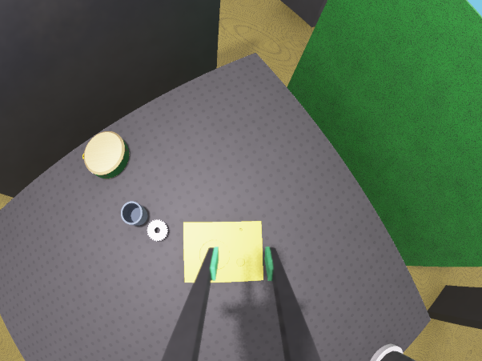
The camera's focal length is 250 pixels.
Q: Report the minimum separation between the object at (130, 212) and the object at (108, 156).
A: approx. 6.8cm
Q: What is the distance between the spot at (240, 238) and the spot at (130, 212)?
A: approx. 19.7cm
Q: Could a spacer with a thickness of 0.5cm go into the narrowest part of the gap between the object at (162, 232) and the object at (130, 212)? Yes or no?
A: yes
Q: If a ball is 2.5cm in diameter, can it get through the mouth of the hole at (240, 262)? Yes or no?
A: no
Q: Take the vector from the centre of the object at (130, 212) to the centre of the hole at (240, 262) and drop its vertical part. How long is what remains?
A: approx. 19.4cm
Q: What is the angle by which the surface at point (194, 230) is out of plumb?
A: approx. 90°
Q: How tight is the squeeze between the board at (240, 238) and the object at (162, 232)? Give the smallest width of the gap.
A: approx. 2.6cm
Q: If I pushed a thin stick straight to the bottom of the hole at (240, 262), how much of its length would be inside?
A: approx. 0.6cm
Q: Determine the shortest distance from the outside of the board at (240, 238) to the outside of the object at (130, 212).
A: approx. 6.5cm
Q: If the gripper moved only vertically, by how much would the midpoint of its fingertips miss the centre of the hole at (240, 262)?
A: approx. 4.1cm
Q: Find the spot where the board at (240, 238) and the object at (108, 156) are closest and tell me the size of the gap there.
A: approx. 15.1cm
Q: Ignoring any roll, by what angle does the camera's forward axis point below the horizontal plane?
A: approx. 74°
